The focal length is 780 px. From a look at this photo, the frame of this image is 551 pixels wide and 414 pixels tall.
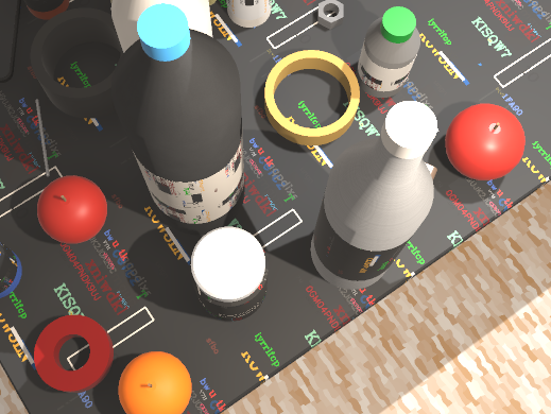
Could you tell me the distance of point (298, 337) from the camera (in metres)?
0.710

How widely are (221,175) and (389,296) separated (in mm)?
918

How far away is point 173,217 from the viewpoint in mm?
692

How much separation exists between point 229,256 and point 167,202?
0.075 meters

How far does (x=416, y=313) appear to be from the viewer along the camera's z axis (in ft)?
4.775

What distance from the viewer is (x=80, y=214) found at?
683 millimetres

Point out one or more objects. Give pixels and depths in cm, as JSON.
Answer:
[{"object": "nut", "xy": [330, 6], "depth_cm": 80.4}, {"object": "bottle", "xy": [389, 53], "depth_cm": 70.5}]

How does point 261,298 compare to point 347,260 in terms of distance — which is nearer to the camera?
point 347,260

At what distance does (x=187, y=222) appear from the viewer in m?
0.695

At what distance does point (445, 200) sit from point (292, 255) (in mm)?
158

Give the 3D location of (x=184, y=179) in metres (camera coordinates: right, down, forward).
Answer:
(-0.069, -0.020, 0.582)

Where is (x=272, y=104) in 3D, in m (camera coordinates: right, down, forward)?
(-0.003, -0.099, 0.751)

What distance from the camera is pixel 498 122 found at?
704mm

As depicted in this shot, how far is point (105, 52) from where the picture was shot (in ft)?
2.591

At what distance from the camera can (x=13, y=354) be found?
699 millimetres

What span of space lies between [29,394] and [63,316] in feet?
0.244
